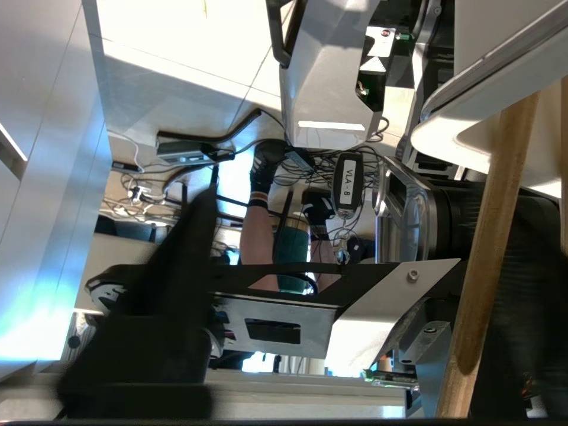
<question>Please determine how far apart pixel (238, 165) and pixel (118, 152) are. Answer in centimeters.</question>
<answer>52.1</answer>
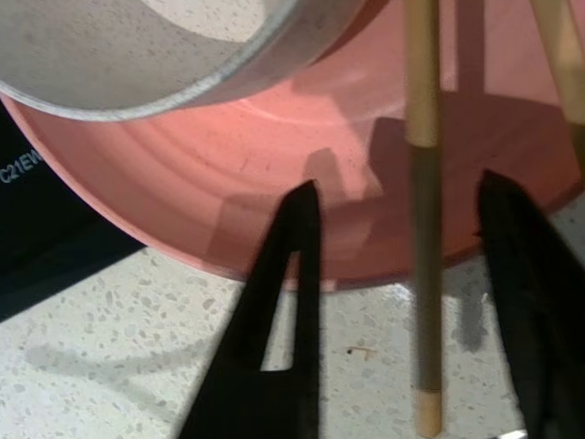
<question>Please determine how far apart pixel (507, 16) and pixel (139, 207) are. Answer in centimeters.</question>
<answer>11.2</answer>
